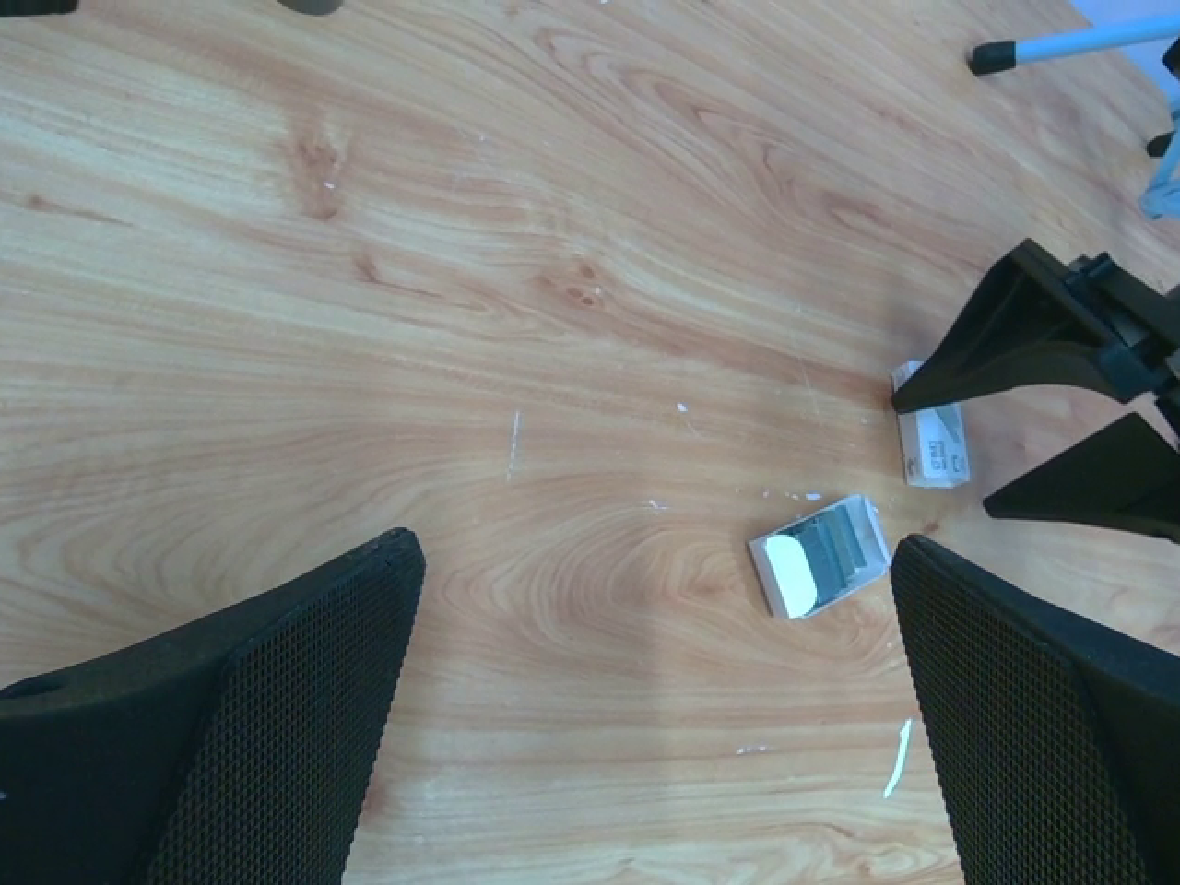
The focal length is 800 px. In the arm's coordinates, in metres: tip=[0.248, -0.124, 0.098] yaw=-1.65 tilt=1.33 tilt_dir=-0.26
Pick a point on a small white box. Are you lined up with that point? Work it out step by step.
Small white box: pixel (819, 557)
Where the gripper would land if it went straight down: (457, 619)
Offset right in the image ≈ 0.130 m
Offset up in the image ≈ 0.037 m
Image right, in the arm's axes = (cos(yaw), sin(yaw)) = (cos(-1.65), sin(-1.65)) = (-0.079, -0.997)
Image up, in the arm's axes = (-sin(yaw), cos(yaw)) = (0.997, -0.079)
Move = offset right * image right + offset up * image up = 0.130 * (-0.079, -0.997) + 0.037 * (0.997, -0.079) = (0.027, -0.133) m
Target = tip + move = (0.248, -0.124) + (0.027, -0.133) = (0.275, -0.257) m
Length of the move = sqrt(0.027^2 + (-0.133)^2) = 0.136 m
Lined up (within 0.02 m)? 0.136 >= 0.02, so no
